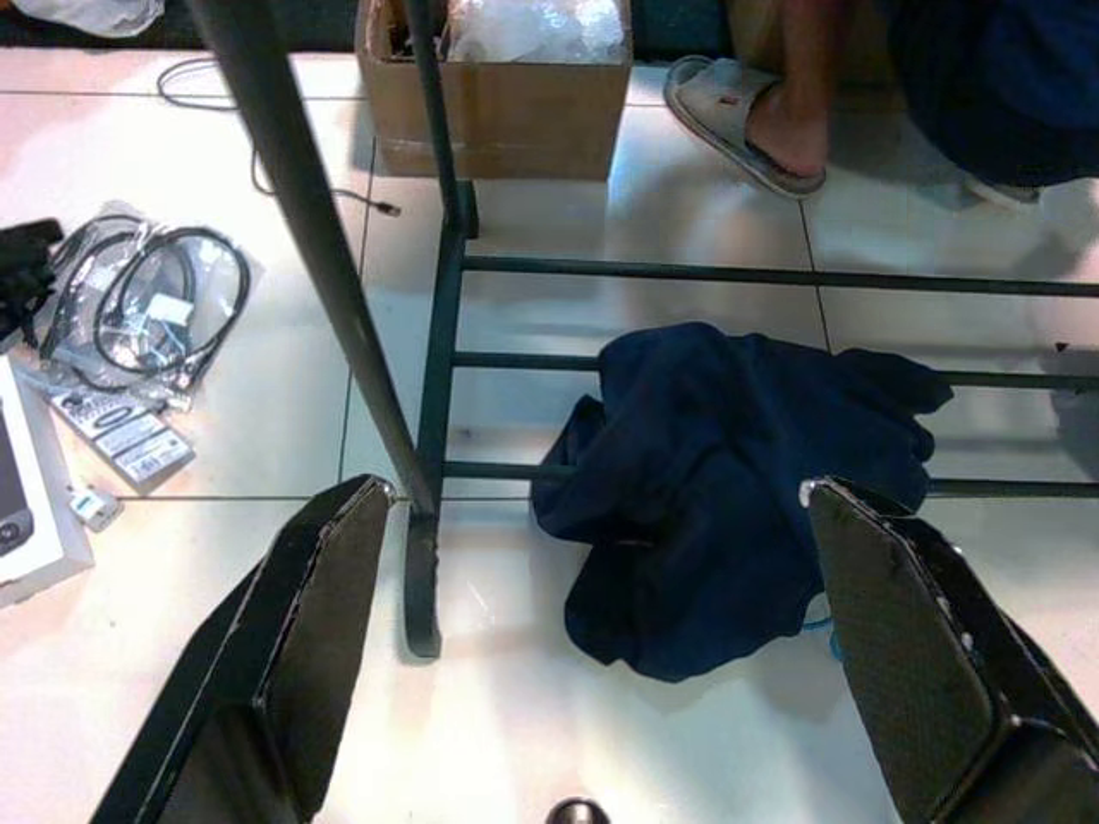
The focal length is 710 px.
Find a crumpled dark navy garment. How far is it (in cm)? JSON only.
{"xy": [722, 483], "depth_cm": 64.6}
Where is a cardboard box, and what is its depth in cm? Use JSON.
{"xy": [500, 95], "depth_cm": 78.9}
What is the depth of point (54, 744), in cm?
66.3
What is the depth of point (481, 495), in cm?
76.3
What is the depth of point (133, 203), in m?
0.873
